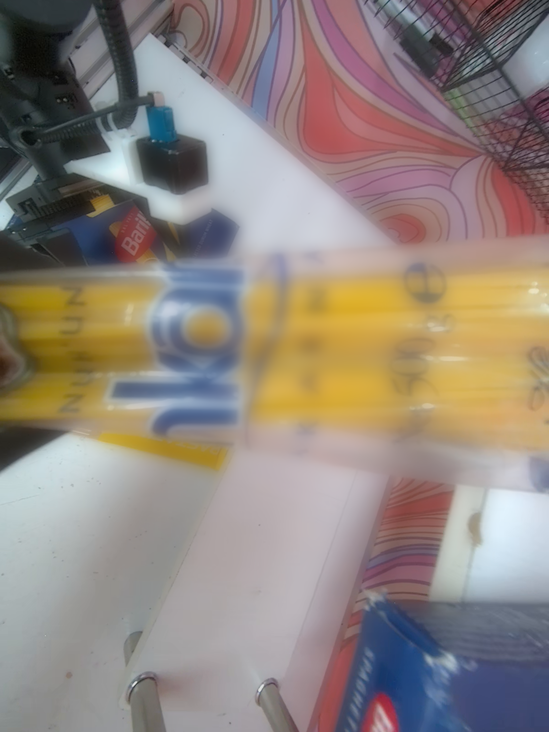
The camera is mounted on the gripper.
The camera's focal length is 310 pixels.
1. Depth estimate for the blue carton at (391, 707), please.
Maybe 105 millimeters.
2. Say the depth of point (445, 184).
Point (445, 184) sits about 539 millimeters away.
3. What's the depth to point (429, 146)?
Somewhere near 490 millimeters.
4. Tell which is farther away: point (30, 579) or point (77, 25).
Point (30, 579), it's more distant.
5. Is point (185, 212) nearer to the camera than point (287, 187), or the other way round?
That's point (185, 212).
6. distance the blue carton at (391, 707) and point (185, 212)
Best guess: 245 millimeters.
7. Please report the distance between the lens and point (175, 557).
Maybe 442 millimeters.
